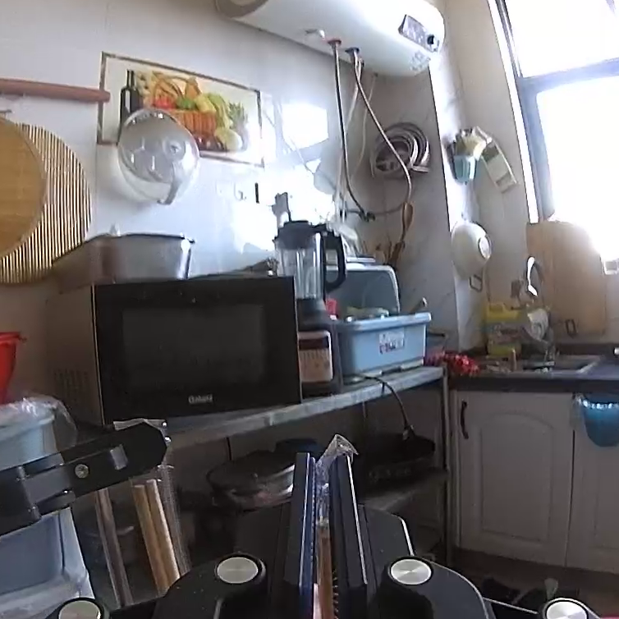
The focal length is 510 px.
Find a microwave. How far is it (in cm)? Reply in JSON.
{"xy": [194, 346], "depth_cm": 90.7}
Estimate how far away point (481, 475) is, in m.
1.588
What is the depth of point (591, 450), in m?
1.317
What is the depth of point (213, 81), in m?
1.423
